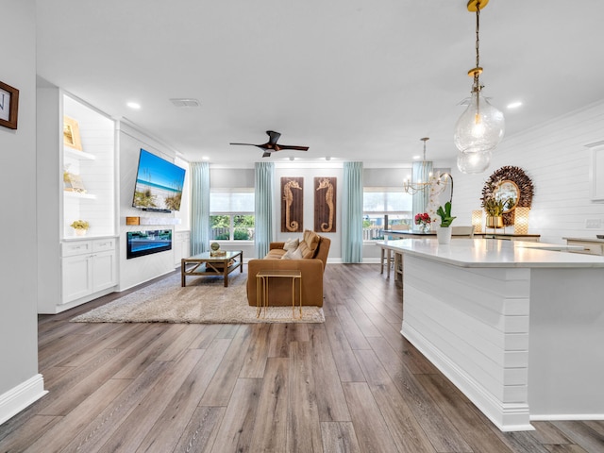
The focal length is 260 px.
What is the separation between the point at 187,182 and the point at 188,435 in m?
6.37

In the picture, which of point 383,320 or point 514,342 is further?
point 383,320

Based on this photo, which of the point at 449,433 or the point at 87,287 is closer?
the point at 449,433

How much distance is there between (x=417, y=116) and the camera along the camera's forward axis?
395 cm

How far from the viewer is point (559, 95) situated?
331 centimetres

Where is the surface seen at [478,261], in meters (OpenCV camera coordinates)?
(0.92, 0.18, 1.37)

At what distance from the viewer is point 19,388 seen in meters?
1.56

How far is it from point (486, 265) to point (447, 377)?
105cm

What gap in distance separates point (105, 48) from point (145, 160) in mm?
2324

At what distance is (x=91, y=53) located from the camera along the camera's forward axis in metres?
2.48

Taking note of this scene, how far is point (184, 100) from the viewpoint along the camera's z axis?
3412 millimetres

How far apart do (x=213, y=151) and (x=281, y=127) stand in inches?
84.8

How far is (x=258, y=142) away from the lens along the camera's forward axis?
209 inches

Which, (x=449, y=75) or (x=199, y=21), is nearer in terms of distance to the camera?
(x=199, y=21)

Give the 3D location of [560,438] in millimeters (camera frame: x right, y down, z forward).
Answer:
(1335, 1096, 1366)

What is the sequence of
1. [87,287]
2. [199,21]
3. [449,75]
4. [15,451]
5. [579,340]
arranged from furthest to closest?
[87,287], [449,75], [199,21], [579,340], [15,451]

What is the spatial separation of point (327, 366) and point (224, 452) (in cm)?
96

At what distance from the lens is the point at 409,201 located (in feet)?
23.1

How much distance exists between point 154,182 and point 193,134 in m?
1.14

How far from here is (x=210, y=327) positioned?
9.18 feet

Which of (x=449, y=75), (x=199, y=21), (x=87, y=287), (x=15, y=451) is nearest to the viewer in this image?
(x=15, y=451)

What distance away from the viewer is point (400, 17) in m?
2.01

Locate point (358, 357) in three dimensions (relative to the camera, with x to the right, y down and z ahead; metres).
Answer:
(0.46, 1.08, 2.19)
